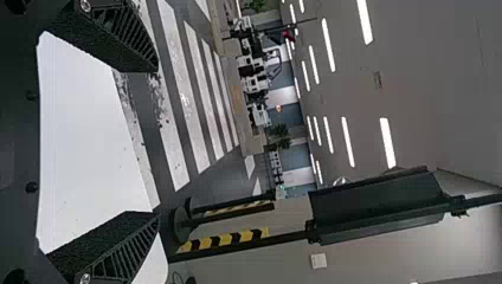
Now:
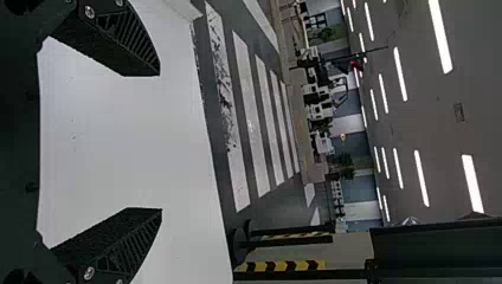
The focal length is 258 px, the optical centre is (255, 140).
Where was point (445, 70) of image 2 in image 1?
[366, 41]
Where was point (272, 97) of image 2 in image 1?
[206, 68]
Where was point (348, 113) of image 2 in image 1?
[283, 84]
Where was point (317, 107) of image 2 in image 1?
[253, 79]
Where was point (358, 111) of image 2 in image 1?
[291, 83]
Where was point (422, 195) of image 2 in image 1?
[348, 158]
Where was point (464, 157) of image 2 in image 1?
[381, 121]
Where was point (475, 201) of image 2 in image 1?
[390, 161]
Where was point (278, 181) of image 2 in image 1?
[218, 155]
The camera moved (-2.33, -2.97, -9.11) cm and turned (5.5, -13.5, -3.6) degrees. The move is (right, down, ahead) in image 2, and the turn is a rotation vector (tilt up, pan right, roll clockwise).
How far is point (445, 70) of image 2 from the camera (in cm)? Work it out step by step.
Same point in image 1: (366, 41)
Lens distortion: small
With the camera's turn undone = (366, 41) rotated by (-5.5, 13.5, 3.6) degrees = (449, 66)
Shift in x = 449 - 445 = 4 px, too small to triangulate
Depth by eye ≈ 359.8 cm
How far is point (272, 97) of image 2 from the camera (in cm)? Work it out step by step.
Same point in image 1: (206, 68)
Lens distortion: small
With the camera's turn undone = (206, 68) rotated by (-5.5, 13.5, 3.6) degrees = (271, 94)
Shift in y = 94 - 97 = -3 px, too small to triangulate
Depth by eye ≈ 504.2 cm
